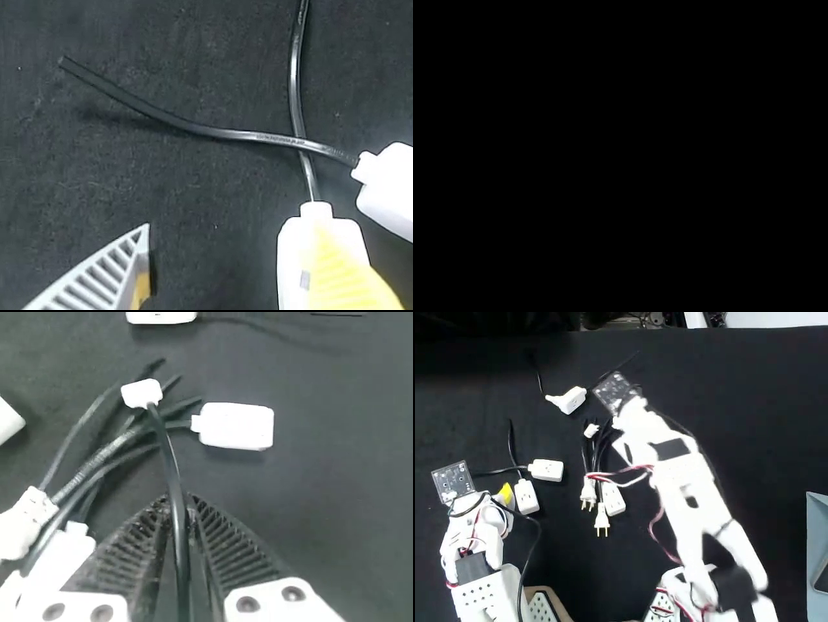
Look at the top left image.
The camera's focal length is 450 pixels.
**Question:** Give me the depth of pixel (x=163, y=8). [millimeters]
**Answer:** approximately 217 millimeters

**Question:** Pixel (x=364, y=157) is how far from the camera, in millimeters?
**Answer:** approximately 179 millimeters

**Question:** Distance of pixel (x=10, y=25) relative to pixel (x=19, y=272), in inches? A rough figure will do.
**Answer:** approximately 5 inches

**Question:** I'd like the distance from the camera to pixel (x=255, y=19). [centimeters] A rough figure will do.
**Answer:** approximately 22 centimeters

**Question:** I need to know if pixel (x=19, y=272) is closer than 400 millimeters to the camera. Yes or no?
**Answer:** yes

